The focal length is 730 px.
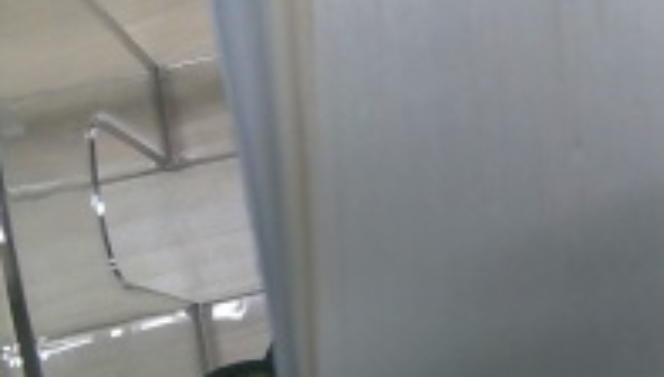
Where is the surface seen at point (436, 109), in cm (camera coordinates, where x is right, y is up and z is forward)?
(0.8, 0.6, 5.8)

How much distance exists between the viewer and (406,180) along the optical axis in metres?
0.058

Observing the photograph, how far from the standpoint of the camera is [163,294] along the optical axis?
0.924 feet

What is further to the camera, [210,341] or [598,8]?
[210,341]

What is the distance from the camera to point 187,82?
0.302m

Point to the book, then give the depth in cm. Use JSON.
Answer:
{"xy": [605, 223], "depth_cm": 5.6}

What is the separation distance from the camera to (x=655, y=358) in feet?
0.181

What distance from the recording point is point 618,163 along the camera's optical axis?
5.6cm

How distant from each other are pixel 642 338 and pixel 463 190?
1.9 cm

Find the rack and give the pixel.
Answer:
[45,307]

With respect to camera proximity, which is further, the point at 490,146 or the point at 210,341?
the point at 210,341

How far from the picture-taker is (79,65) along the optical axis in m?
0.240

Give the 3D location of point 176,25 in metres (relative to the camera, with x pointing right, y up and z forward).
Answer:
(-0.060, 0.065, 0.308)

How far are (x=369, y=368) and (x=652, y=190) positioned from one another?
2.7 centimetres

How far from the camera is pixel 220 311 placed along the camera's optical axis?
0.284m

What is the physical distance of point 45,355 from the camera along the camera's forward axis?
0.168 meters

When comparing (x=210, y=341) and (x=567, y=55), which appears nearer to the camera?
(x=567, y=55)

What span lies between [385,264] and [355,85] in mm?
14
